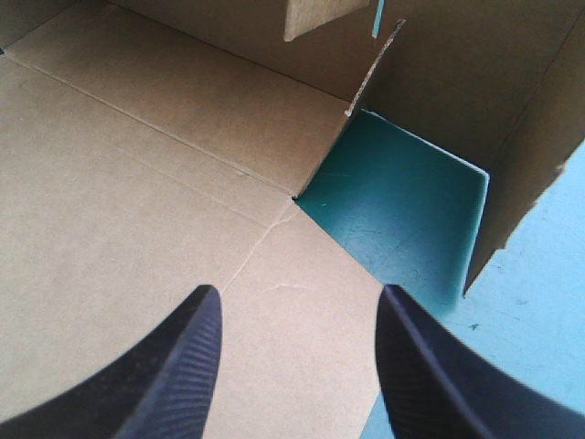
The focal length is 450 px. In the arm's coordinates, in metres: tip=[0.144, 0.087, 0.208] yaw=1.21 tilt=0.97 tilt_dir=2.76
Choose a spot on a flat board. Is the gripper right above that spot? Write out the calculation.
Flat board: pixel (137, 182)
Spot straight below the gripper: (281, 408)
Error right in the picture: about -0.101 m
Error up in the picture: about 0.135 m
Picture right, in the arm's axes = (cos(yaw), sin(yaw)) = (cos(1.21), sin(1.21)) = (0.353, 0.936)
Picture up, in the arm's axes = (-sin(yaw), cos(yaw)) = (-0.936, 0.353)
Move = error right * picture right + error up * picture up = -0.101 * (0.353, 0.936) + 0.135 * (-0.936, 0.353) = (-0.162, -0.047) m
New position = tip + move = (0.144, 0.087) + (-0.162, -0.047) = (-0.018, 0.040) m
Length of the move = sqrt((-0.162)^2 + (-0.047)^2) = 0.169 m
Lined up (within 0.02 m)? 0.169 >= 0.02, so no
